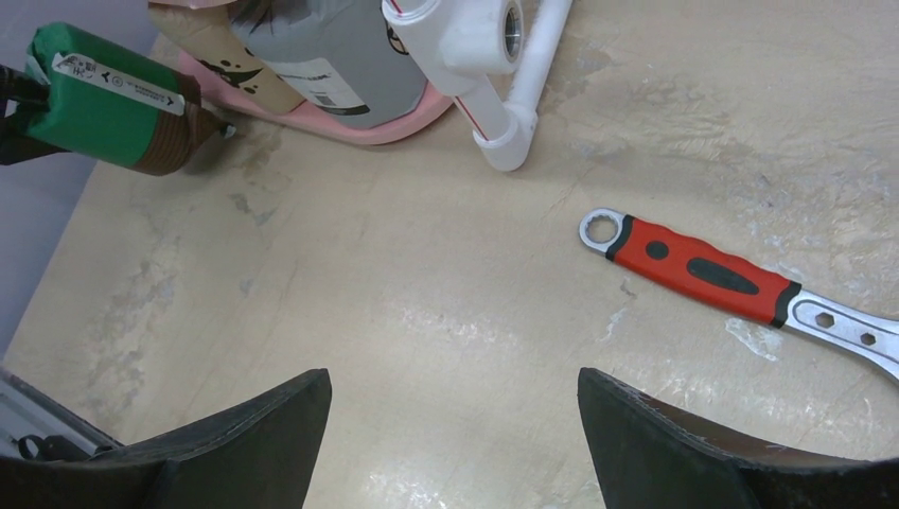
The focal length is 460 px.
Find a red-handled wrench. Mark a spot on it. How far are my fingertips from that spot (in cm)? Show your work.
Where the fingertips would meet: pixel (450, 374), depth ≈ 14.6 cm
Red-handled wrench: pixel (672, 259), depth ≈ 29.2 cm
Ahead = object depth - fingertip depth = 29.2 - 14.6 = 14.6 cm
Right of the fingertips ≈ 13.9 cm
Down from the fingertips ≈ -3.7 cm
Distance = √(ahead² + right² + down²) = √(14.6² + 13.9² + (-3.7)²) = 20.5 cm
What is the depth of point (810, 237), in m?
0.280
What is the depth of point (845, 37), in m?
0.305
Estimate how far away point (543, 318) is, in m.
0.327
